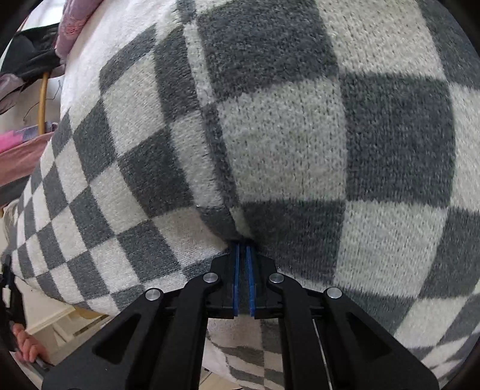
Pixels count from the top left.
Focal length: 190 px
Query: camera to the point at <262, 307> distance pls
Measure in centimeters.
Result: 5.3
